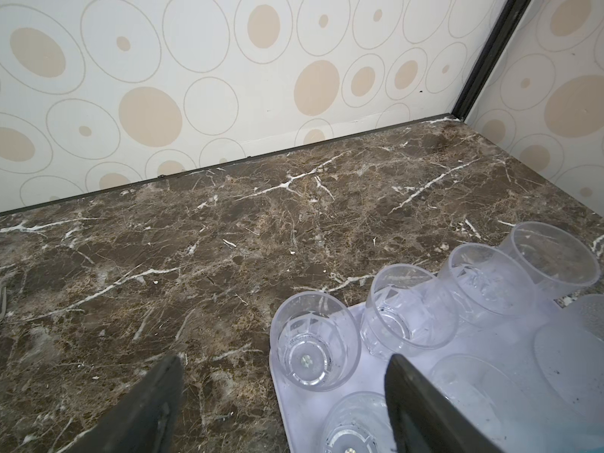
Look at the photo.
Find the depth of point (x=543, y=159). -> about 61.1 cm
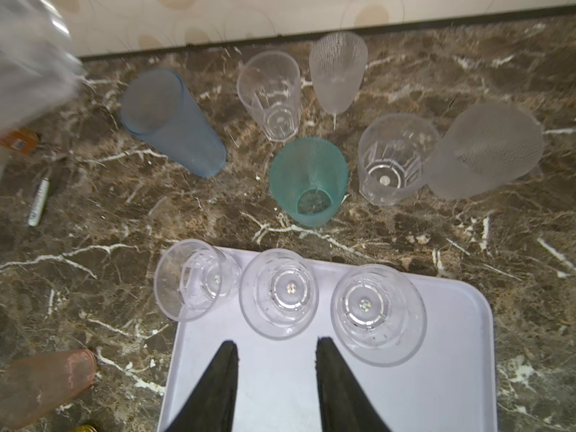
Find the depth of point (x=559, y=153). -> about 31.9 cm
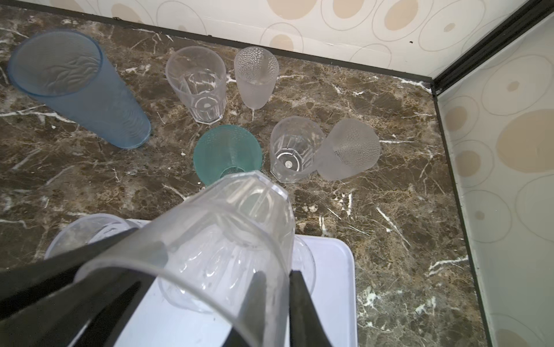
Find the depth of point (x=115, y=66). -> about 36.5 cm
